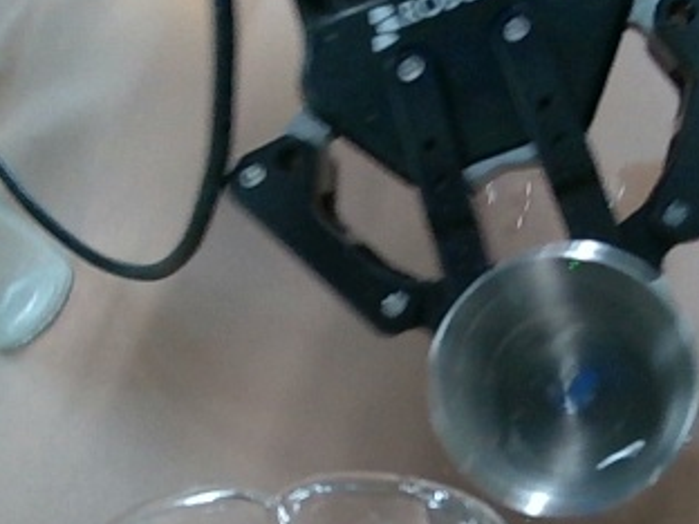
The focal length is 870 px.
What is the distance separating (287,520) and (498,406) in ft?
0.170

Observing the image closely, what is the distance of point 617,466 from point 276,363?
0.253 metres

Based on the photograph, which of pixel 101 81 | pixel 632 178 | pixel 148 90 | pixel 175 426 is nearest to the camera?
pixel 632 178

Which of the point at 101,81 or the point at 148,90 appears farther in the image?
the point at 101,81

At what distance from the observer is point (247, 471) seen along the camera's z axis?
381 millimetres

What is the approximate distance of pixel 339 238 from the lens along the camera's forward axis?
21.1cm

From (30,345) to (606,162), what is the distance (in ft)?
1.125

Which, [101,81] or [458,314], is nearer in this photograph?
[458,314]

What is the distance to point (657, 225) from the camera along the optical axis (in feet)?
0.631

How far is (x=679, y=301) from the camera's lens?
1.071ft

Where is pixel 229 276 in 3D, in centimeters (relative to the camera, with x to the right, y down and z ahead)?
(-6.3, 0.8, 46.5)

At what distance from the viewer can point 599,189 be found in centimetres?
19.2

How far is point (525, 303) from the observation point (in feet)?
0.585

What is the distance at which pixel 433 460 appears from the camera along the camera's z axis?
0.338 meters

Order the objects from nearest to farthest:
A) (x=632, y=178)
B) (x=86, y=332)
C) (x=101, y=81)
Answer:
(x=632, y=178), (x=86, y=332), (x=101, y=81)

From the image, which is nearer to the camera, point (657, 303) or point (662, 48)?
point (657, 303)

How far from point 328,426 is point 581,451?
207 mm

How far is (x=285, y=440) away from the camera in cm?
38.1

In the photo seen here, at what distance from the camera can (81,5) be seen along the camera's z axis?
2.532 ft

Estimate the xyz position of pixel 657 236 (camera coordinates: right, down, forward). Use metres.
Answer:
(0.069, -0.006, 0.193)

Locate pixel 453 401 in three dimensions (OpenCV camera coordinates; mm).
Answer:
(22, 30, 181)

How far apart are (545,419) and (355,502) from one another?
4.6cm

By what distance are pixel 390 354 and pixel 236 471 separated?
8.7 cm
